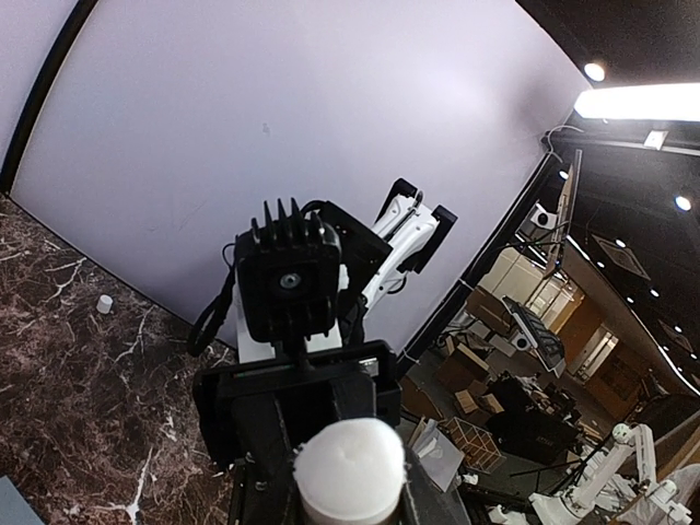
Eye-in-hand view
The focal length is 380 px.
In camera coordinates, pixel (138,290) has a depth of 73.1 cm.
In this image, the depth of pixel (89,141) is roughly 62.9 cm.
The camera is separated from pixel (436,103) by 66.6 cm.
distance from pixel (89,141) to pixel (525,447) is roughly 390.9 cm
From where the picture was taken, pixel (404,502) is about 6.4 cm away.
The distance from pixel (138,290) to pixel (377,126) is 60.0 cm.
